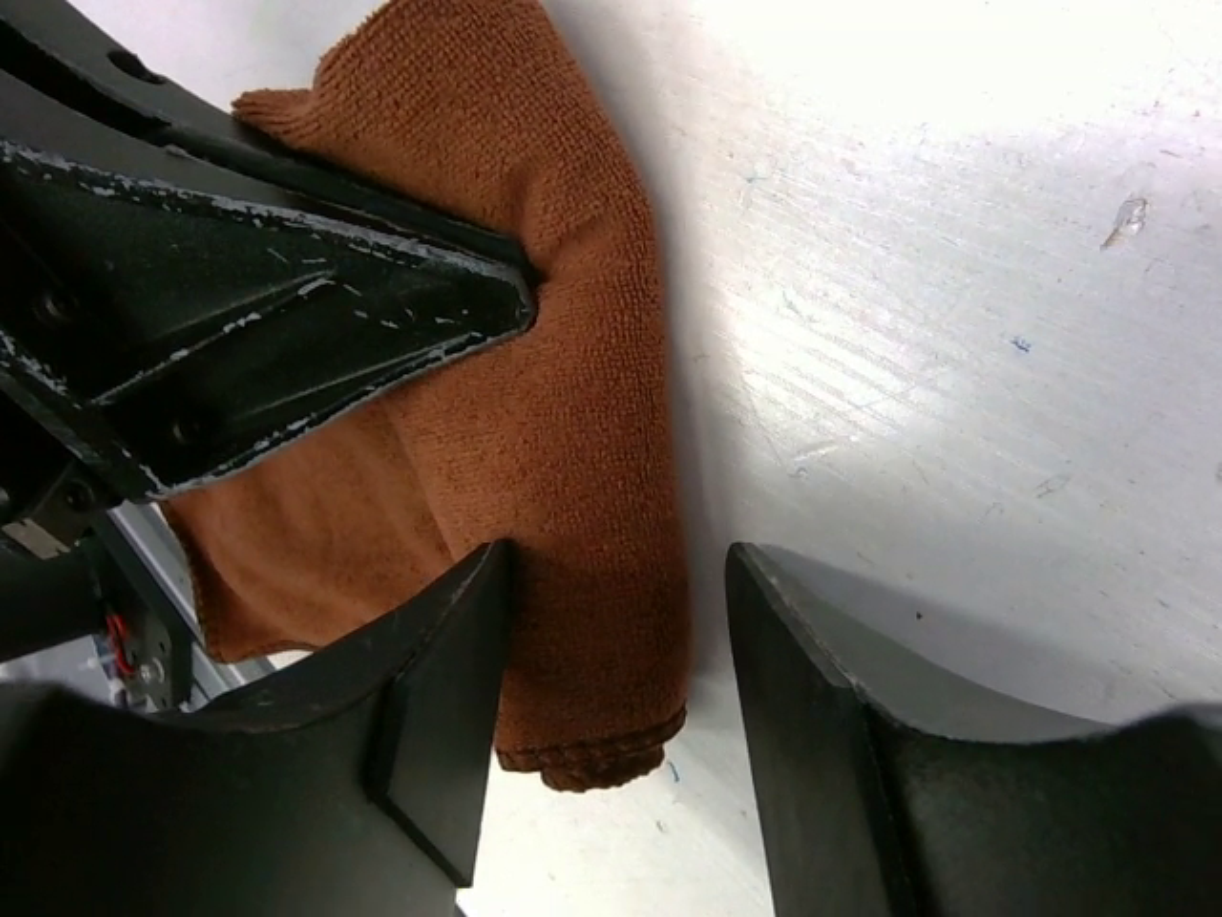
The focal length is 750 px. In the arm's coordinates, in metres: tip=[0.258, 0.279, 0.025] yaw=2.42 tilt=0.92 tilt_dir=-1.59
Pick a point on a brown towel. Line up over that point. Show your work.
Brown towel: at (461, 104)
Where the gripper would land: (619, 560)
Error right in the picture ≈ -0.021 m
Error up in the picture ≈ 0.084 m
Picture right, in the arm's axes = (cos(yaw), sin(yaw)) = (cos(2.42), sin(2.42)) = (-0.751, 0.661)
Picture up, in the arm's axes = (-sin(yaw), cos(yaw)) = (-0.661, -0.751)
Move = error right × picture right + error up × picture up = -0.021 × (-0.751, 0.661) + 0.084 × (-0.661, -0.751) = (-0.040, -0.077) m
New position = tip + move = (0.258, 0.279) + (-0.040, -0.077) = (0.218, 0.202) m
Length of the move = √((-0.040)² + (-0.077)²) = 0.087 m
Lined up already (within 0.02 m)? 0.087 ≥ 0.02, so no
